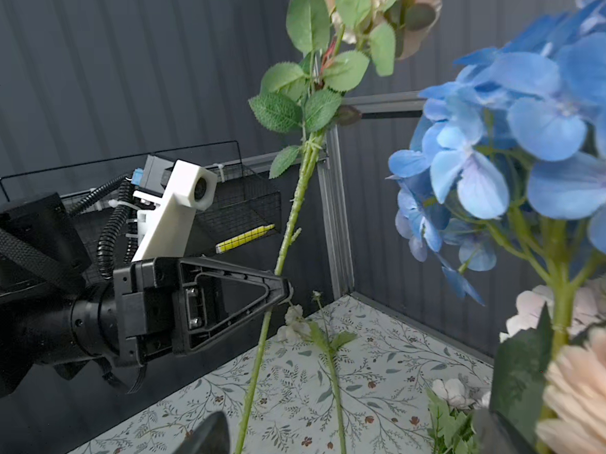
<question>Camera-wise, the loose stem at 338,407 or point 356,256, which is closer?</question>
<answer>The loose stem at 338,407</answer>
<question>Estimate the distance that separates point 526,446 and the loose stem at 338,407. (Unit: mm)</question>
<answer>Roughly 564 mm</answer>
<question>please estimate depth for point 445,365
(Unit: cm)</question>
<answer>Roughly 62.7 cm</answer>
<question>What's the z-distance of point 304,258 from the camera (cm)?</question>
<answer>Roughly 91.2 cm</answer>
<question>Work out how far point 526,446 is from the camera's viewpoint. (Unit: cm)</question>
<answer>Roughly 7.0 cm</answer>
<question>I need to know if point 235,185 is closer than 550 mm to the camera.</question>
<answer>No</answer>
